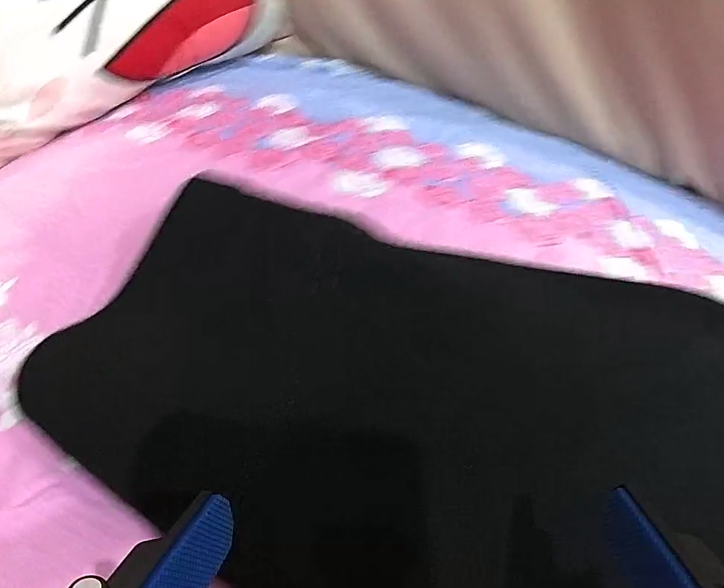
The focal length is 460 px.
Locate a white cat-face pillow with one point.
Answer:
(120,0)

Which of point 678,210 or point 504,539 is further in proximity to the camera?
point 678,210

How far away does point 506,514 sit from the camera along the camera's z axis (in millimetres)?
140

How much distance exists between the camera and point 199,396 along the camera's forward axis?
159 mm

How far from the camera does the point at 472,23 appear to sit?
1.200 ft

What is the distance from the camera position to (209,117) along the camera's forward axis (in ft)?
1.217

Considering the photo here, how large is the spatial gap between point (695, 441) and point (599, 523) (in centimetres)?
7.4

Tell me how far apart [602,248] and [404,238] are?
14.9cm

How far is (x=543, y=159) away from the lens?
389mm

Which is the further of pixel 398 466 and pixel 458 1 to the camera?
pixel 458 1

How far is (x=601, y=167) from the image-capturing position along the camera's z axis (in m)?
0.399

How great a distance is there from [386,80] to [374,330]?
378mm

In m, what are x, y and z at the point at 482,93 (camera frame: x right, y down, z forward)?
(0.117, -0.210, 0.429)

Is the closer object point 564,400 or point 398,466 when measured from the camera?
point 398,466

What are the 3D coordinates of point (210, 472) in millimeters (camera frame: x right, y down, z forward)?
(-52, 58, 139)

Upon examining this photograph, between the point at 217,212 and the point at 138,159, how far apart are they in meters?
0.146

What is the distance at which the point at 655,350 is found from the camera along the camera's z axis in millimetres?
195

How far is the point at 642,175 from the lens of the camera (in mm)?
408
